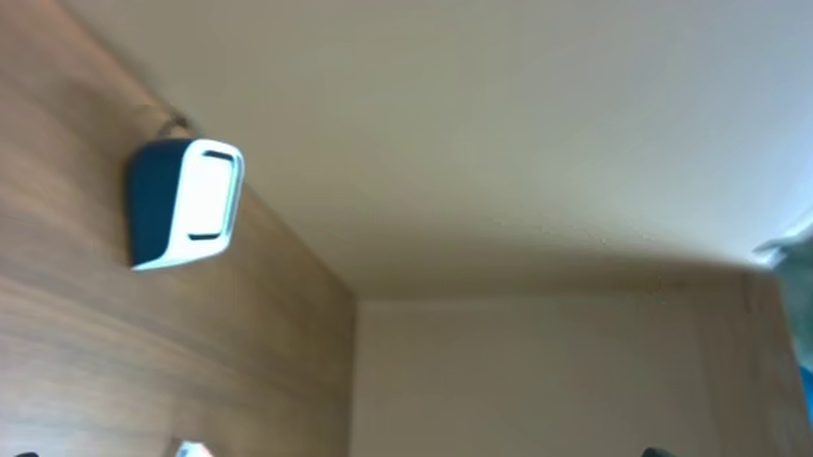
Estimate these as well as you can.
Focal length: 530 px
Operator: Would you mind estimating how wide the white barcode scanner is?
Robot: 4.0 inches
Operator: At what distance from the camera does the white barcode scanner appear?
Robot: 17.8 inches
